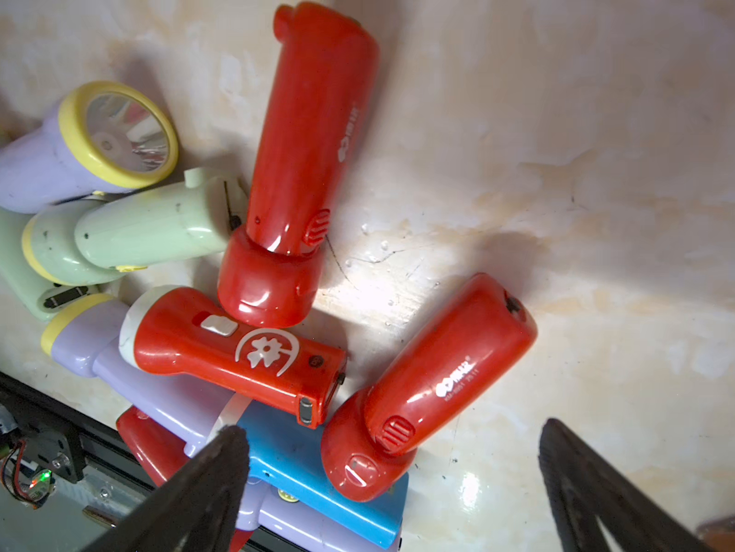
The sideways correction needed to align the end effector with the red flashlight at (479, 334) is 33mm right.
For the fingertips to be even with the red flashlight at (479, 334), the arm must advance 34mm.
